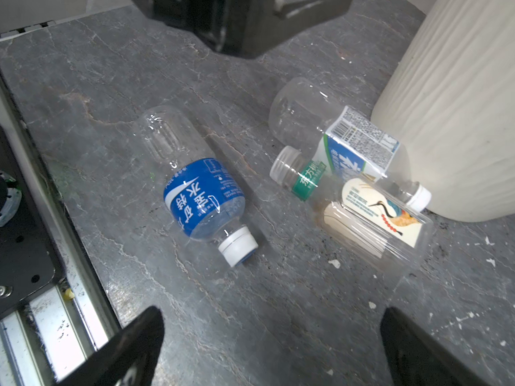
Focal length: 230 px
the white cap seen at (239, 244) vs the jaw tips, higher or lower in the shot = higher
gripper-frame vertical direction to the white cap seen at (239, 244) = down
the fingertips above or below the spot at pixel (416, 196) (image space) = below
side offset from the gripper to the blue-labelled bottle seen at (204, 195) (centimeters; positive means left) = 5.6
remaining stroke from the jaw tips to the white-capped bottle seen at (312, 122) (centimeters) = 18.4
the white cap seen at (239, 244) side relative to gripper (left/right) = left
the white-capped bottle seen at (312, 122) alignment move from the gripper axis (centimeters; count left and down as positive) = [-4.4, -3.5]
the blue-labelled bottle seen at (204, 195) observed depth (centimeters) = 19.1
